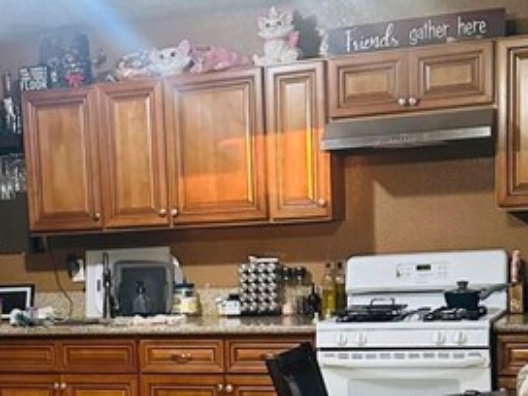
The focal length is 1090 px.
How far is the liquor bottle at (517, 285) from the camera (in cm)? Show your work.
Endpoints: (517, 250), (516, 314)
Physical size: about 31.2 cm
Size in the image = sqrt((517 - 516)^2 + (314 - 250)^2) = 64 px
Distance from the camera = focal length * physical size / size in the image = 1090 * 31.2 / 64 = 531.4 cm
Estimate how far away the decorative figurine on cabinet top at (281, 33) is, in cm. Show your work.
Endpoints: (278, 6), (278, 66)
Physical size: about 30.1 cm
Size in the image = 66 - 6 = 60 px
Distance from the camera = focal length * physical size / size in the image = 1090 * 30.1 / 60 = 546.8 cm
